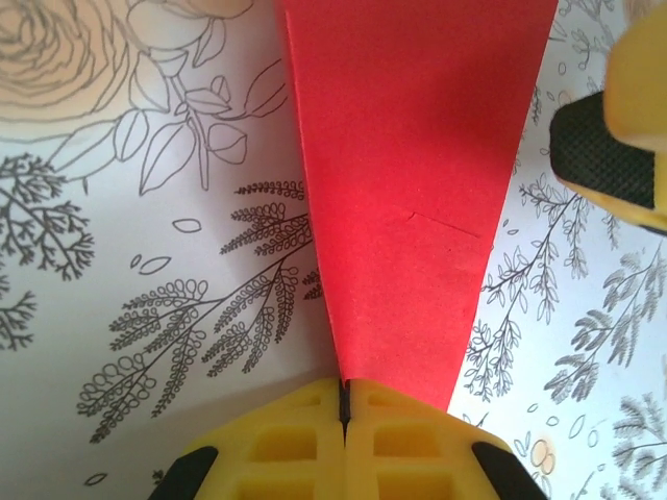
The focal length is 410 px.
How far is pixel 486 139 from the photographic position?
0.125 meters

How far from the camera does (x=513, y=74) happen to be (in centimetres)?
13.2

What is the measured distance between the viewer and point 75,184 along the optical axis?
0.245ft

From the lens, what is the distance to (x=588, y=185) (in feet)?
0.287

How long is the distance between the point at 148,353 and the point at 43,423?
19 mm

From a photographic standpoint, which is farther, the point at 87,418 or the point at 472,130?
the point at 472,130

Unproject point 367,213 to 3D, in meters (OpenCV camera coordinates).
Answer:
(0.008, -0.010, 0.104)

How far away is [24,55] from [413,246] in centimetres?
9.2

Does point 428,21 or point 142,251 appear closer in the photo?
point 142,251

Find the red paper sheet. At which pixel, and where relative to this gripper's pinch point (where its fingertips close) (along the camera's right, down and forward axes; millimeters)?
(412, 156), offset (19, -60, 17)

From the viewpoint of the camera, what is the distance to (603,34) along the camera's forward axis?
0.181 metres

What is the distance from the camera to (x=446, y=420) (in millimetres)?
70

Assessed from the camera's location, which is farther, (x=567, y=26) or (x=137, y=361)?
(x=567, y=26)

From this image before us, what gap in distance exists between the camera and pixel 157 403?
78 millimetres

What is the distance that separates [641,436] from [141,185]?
0.206 metres

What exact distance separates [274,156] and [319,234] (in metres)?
0.021

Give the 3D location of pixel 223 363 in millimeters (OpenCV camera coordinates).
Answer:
(-24, 24, 85)

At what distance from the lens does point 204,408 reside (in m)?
0.082
